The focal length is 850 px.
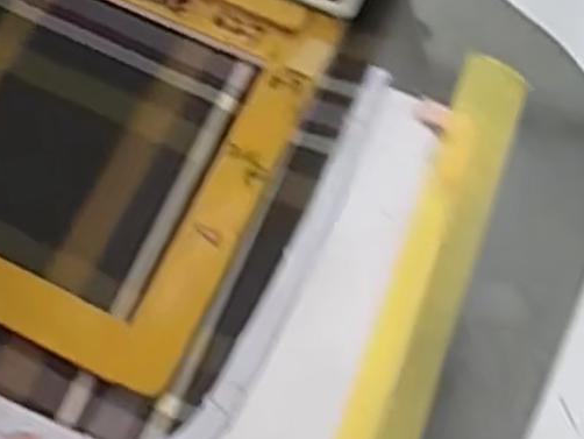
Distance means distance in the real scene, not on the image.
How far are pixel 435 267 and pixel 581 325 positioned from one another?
0.051 metres

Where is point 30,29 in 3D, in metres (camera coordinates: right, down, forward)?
(-0.105, -0.076, 0.328)

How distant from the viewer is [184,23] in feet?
1.118

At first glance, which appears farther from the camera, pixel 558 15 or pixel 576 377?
pixel 558 15

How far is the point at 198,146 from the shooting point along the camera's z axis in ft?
1.053

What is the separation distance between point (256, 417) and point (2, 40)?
6.80 inches

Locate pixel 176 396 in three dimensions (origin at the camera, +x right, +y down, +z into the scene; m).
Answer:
(-0.038, 0.057, 0.283)

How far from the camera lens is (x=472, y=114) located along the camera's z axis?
0.350 metres

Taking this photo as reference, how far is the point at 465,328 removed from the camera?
1.032 ft

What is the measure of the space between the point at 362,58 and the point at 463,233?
8.0cm

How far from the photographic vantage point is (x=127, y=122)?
1.050 feet

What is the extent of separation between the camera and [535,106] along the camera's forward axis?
14.10 inches

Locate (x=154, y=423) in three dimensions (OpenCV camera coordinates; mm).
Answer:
(-45, 65, 278)

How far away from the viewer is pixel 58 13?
1.091ft

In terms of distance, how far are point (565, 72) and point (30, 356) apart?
0.788 ft

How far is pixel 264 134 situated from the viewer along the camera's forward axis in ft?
1.068

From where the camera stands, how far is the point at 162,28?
0.339 meters

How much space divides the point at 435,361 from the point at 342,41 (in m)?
0.129

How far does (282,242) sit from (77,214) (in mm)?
74
